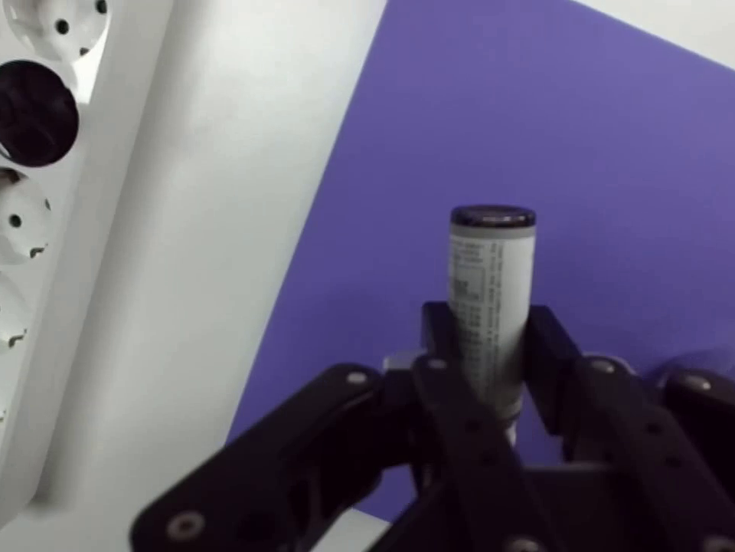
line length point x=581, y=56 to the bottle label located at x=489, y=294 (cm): 14.5
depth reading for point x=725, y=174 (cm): 24.5
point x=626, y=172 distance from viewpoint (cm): 24.8
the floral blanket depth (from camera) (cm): No floral blanket in this image
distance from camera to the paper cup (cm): Not in this picture
